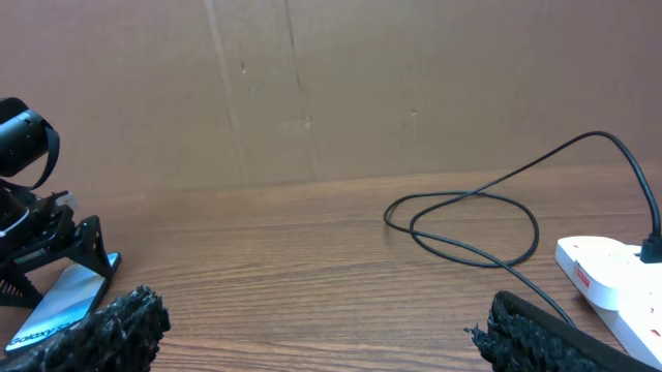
1. How much reach is still needed along the approach axis to get level with the black plug at column 652, row 246 (mm)?
Looks like 154 mm.
2. To grab the black plug at column 652, row 246, do I steer left or right?
Right, no doubt.
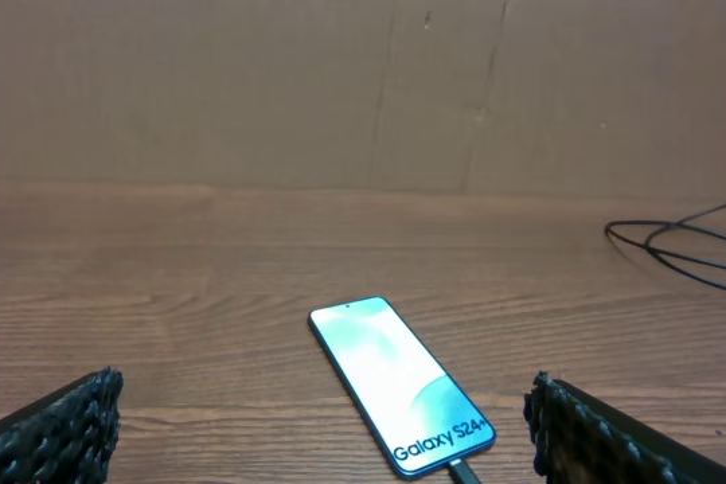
3. How much reach is still needed along the approach axis to get level with the phone at column 430, row 429 (mm)?
Looks like 127 mm.
4. To grab the phone at column 430, row 429, do I steer left or right?
Right, no doubt.
